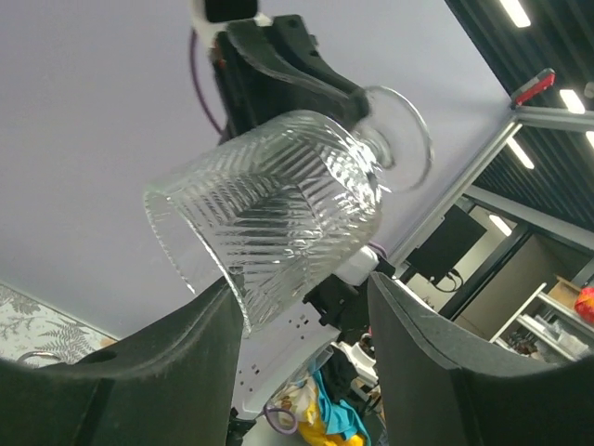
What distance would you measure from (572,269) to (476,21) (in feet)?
9.851

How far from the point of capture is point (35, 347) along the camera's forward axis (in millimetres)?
648

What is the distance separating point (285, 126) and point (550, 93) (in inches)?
129.58

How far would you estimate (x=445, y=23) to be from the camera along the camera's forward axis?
808 mm

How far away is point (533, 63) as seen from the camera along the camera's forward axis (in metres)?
2.663

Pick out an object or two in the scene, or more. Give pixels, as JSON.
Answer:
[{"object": "glass mug", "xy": [281, 209]}]

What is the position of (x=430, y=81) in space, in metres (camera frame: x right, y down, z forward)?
(0.287, -0.304, 0.845)

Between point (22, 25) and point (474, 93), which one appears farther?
point (474, 93)

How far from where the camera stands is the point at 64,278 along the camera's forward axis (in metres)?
0.817

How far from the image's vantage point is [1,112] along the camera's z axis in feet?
2.318

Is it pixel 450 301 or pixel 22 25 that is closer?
pixel 22 25

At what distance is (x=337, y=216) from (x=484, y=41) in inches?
131.04

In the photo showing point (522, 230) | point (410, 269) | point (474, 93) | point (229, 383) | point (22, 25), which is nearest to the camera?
point (229, 383)

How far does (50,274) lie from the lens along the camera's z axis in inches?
31.81

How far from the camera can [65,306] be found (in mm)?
827

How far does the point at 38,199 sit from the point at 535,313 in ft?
15.137

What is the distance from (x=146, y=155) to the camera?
0.783m

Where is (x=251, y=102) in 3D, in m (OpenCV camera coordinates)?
(-0.028, -0.077, 0.258)
